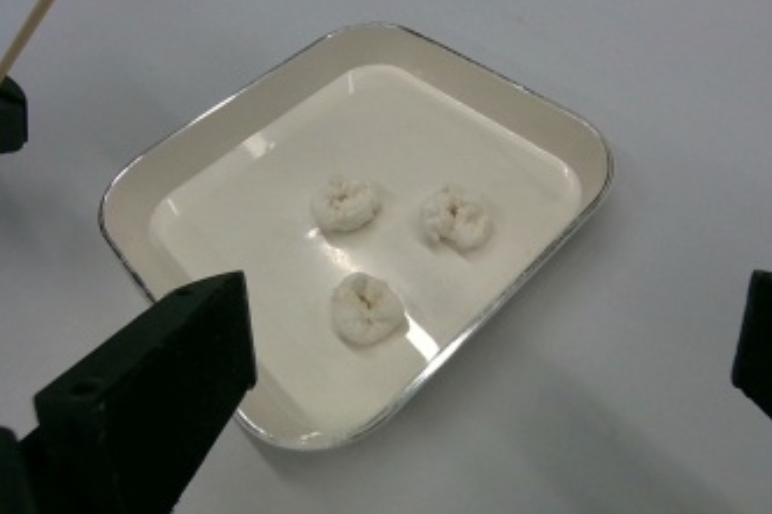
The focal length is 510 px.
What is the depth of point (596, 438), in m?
0.141
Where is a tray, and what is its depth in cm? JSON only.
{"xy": [380, 110], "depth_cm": 22.4}
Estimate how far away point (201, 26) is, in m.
0.283
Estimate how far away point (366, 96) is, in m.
0.231
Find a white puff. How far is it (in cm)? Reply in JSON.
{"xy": [366, 305], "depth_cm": 16.1}
